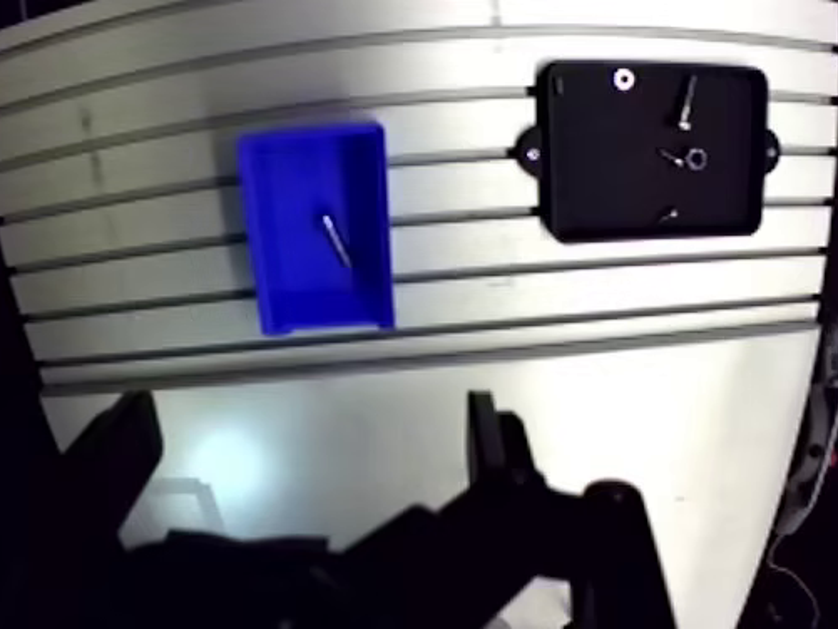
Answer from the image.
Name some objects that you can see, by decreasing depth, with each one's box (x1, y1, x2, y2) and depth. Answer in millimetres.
1. blue plastic bin: [238, 122, 395, 335], 506 mm
2. black plastic tray: [532, 60, 778, 243], 505 mm

